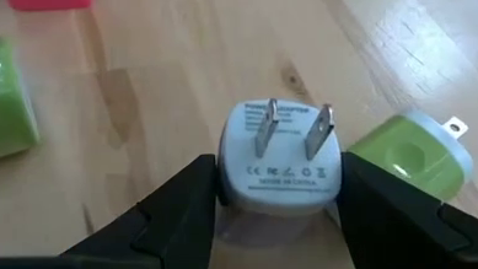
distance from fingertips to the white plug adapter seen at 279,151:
16 mm.
